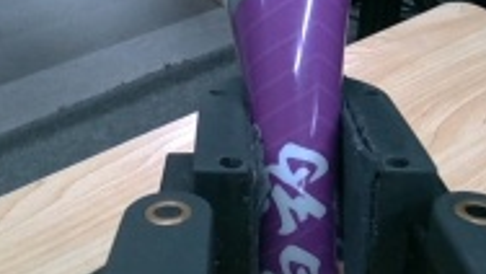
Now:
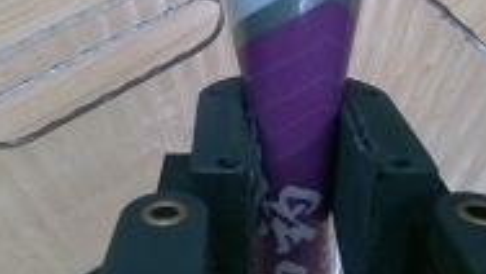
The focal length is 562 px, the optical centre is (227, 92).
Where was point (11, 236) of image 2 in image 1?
out of view
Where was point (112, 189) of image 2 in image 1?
out of view
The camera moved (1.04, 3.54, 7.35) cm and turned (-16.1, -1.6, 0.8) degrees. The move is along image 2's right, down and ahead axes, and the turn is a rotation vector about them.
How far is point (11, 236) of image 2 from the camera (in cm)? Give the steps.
Match in image 1: out of view, so can't triangulate
Depth by eye ≈ 12.7 cm
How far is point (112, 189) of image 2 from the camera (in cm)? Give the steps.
Match in image 1: out of view, so can't triangulate
Depth by eye ≈ 13.9 cm
